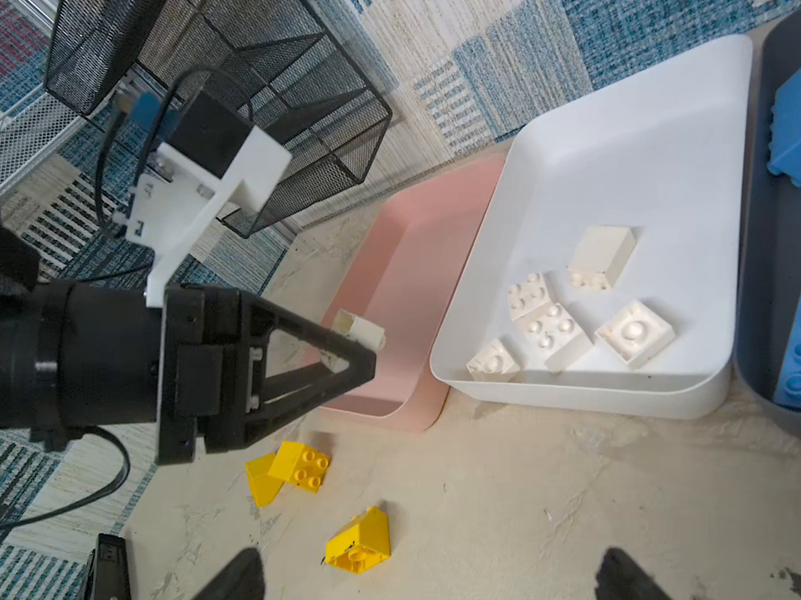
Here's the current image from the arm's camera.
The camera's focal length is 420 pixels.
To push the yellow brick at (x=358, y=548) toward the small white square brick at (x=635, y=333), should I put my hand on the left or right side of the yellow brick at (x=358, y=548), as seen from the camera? left
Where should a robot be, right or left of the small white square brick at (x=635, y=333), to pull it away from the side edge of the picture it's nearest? left
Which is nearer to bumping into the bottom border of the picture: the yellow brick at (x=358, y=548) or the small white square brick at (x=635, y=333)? the yellow brick
